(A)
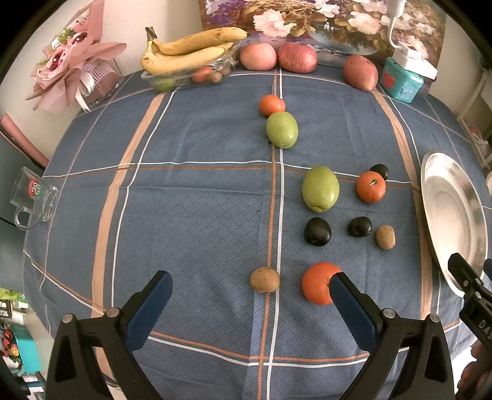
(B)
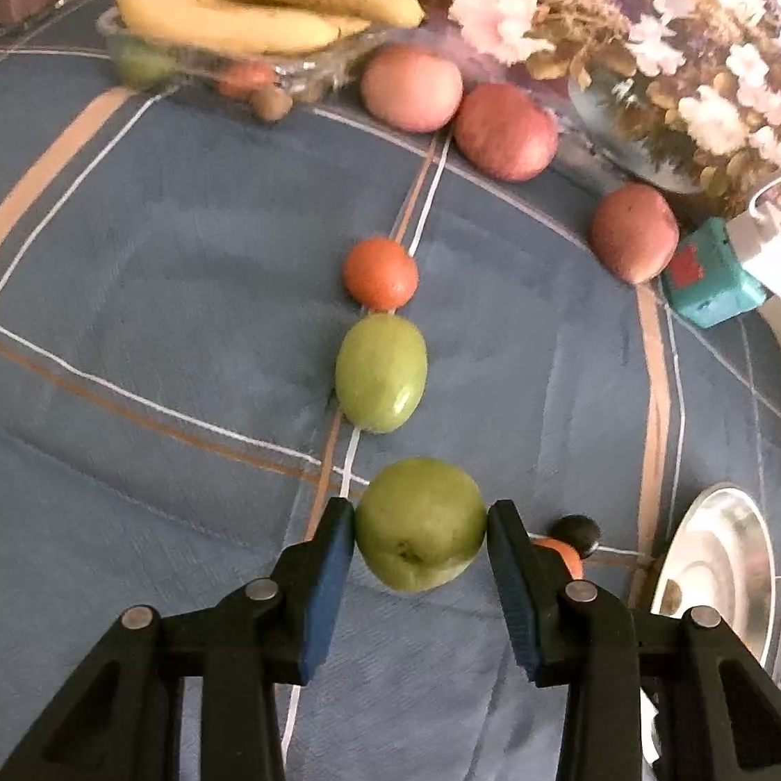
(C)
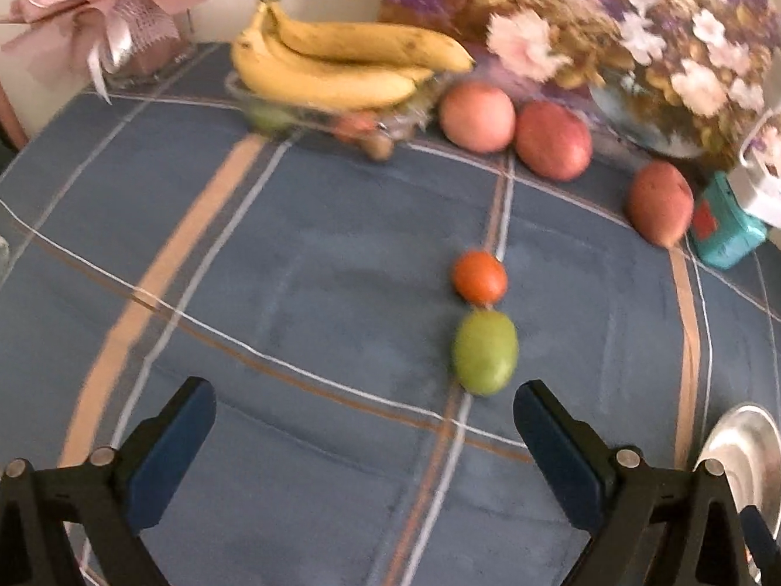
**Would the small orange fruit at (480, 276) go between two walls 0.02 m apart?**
nope

